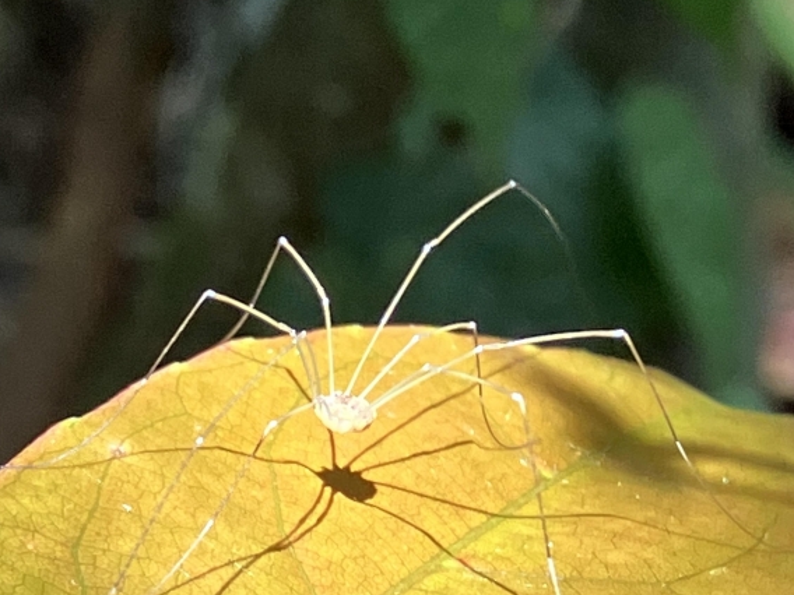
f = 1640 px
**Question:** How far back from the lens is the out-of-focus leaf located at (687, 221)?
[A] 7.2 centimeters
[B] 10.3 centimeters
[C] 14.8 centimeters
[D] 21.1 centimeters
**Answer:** [D] 21.1 centimeters

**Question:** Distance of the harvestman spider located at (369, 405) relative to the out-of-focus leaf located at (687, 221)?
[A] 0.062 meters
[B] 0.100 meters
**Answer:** [B] 0.100 meters

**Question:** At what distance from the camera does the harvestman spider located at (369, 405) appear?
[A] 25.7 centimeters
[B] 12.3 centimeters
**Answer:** [B] 12.3 centimeters

